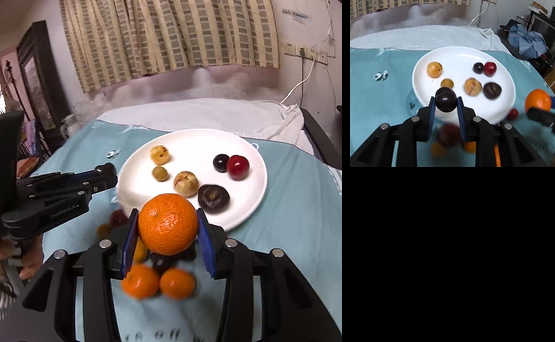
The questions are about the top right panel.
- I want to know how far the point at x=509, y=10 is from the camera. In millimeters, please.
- It's 930 mm away.
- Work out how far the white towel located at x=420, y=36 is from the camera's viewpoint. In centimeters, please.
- Approximately 41.0 cm.
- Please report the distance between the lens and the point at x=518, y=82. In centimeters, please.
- 26.9 cm or so.
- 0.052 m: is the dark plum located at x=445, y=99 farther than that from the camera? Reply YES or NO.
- YES
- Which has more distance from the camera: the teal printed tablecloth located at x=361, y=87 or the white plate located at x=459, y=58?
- It's the white plate.
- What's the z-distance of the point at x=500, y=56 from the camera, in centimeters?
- The depth is 33.4 cm.
